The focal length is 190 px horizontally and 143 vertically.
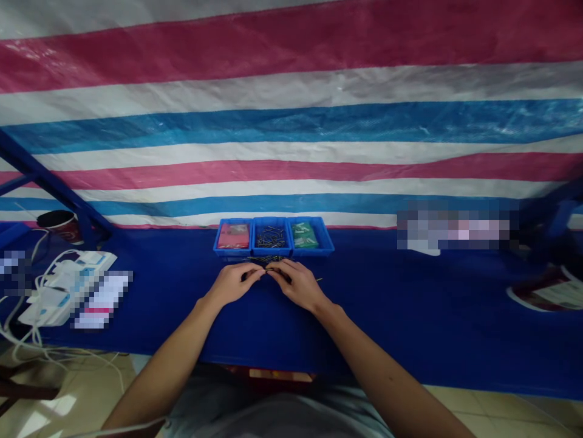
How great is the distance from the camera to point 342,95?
334 millimetres

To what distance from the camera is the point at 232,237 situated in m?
0.481

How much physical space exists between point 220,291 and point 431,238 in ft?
1.672

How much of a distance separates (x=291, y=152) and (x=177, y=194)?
1.043 ft

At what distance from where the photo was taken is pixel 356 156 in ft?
1.429

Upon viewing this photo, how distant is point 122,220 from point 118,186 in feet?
0.625

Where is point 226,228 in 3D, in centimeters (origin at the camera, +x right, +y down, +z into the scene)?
(-18.3, 3.5, 51.0)

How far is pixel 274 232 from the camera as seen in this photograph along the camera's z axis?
559 millimetres

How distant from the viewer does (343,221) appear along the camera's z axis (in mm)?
624

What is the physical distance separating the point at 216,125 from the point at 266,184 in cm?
21.3

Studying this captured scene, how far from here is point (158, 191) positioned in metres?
0.430

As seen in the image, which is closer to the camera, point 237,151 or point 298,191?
point 237,151

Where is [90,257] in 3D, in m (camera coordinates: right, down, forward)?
(-0.520, 0.137, 0.380)

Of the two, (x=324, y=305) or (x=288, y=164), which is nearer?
(x=324, y=305)

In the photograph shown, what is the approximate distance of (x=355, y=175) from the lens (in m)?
0.488

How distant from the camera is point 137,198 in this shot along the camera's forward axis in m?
0.427

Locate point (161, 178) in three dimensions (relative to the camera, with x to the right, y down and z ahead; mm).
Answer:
(-320, -136, 409)

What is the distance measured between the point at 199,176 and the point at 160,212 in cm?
18.9

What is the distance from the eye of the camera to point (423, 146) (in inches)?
16.82

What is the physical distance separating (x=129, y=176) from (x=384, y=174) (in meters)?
0.598

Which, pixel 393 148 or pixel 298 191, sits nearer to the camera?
pixel 393 148
